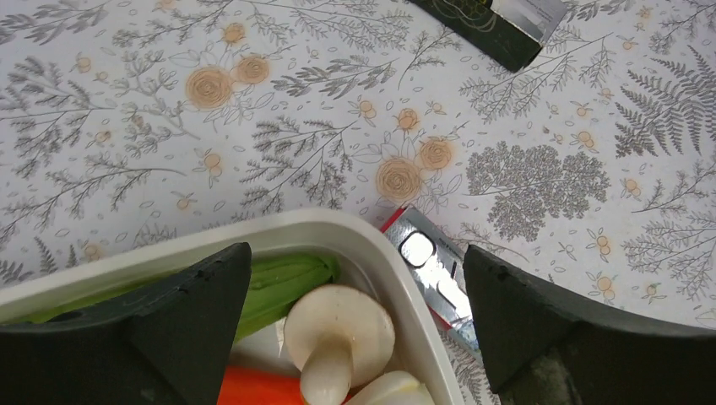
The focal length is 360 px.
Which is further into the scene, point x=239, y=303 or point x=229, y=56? point x=229, y=56
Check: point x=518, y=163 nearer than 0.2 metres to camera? no
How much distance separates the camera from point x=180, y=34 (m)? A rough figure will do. 0.32
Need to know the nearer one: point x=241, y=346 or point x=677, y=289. point x=241, y=346
